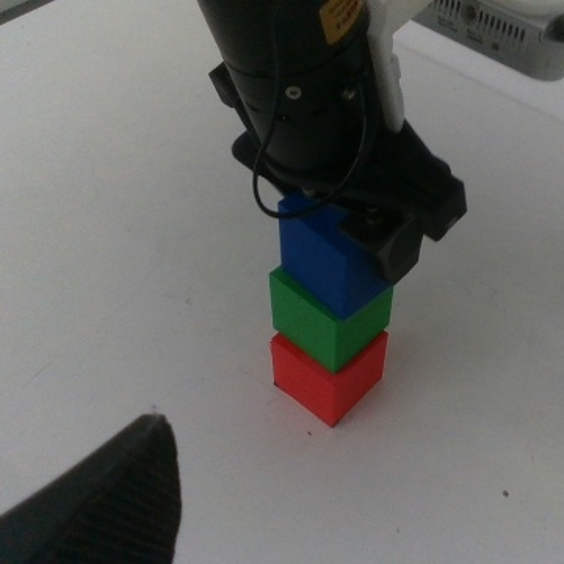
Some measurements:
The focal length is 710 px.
jaw tip to the green cube at (329,337) distance - 25.2 centimetres.
